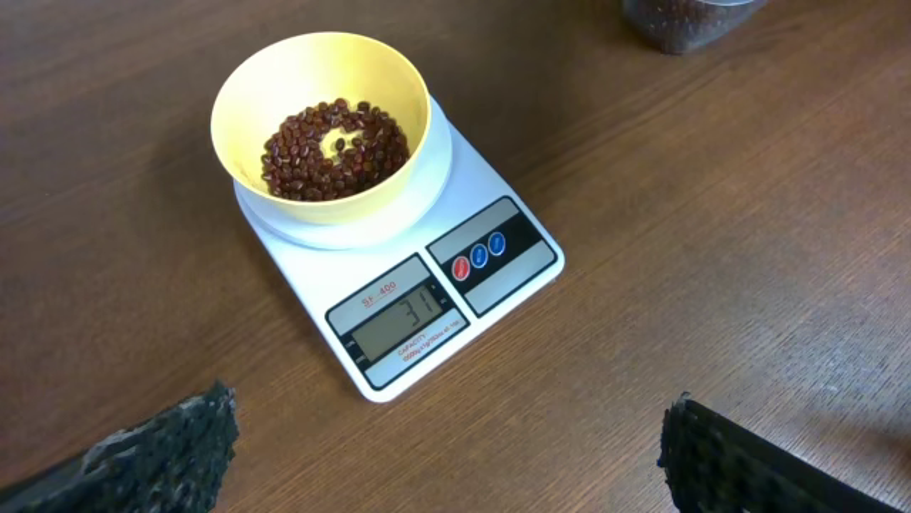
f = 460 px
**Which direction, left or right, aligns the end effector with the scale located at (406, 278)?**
Left.

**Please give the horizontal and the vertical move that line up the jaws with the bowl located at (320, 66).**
Left: 8.5 cm / up: 5.3 cm.

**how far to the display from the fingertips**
18.7 cm.

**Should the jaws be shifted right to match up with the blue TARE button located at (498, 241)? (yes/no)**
Yes.

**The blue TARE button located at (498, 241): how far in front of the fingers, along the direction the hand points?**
20.3 cm.

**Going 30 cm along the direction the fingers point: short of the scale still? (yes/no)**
No.

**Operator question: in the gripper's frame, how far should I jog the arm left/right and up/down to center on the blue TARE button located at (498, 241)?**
Right: 2.8 cm / down: 5.1 cm.

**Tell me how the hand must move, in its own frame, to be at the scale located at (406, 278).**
Left: 3.0 cm / down: 6.5 cm / forward: 17.9 cm.

